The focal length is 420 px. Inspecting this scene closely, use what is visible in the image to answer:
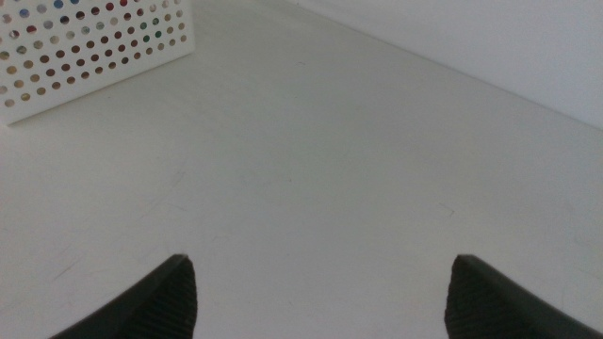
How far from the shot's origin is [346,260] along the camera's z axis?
34.2 cm

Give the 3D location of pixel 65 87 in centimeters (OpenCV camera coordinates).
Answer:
(-25.6, -9.4, 47.6)

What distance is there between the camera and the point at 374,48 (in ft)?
1.979

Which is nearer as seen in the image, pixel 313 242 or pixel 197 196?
pixel 313 242

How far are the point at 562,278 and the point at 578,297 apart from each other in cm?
1.8

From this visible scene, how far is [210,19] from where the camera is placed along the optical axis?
0.663 m

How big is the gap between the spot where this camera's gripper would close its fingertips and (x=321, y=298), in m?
0.207

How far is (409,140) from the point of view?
0.454 metres

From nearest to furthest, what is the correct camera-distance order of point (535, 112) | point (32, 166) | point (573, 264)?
point (573, 264) < point (32, 166) < point (535, 112)

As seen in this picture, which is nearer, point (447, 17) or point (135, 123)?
point (135, 123)

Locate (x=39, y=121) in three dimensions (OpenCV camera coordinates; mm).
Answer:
(-277, -54, 462)

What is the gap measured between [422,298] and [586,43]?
32.6 cm

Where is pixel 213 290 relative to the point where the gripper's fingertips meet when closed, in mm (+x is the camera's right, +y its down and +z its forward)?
(-68, 57, 199)

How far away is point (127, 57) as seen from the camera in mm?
512

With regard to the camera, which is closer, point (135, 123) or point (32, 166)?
point (32, 166)

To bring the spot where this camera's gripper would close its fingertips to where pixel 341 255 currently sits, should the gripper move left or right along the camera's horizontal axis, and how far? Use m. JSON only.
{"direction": "right", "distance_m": 0.030}

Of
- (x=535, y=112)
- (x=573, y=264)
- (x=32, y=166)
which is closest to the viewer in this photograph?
(x=573, y=264)

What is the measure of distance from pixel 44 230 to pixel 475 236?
0.360 meters

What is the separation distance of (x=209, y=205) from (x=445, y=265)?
20.5 cm

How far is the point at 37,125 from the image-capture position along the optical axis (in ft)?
1.498

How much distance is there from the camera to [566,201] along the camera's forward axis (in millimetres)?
393

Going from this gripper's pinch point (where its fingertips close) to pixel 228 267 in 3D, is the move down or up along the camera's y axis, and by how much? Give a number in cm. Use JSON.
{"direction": "down", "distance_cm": 4.3}

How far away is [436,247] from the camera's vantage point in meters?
0.353

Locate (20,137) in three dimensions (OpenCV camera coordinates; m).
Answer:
(-0.285, -0.036, 0.443)

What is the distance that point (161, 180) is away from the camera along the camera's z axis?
403 millimetres

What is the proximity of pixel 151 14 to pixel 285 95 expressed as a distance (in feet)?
0.598

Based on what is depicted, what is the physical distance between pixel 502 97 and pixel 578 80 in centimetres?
7.9
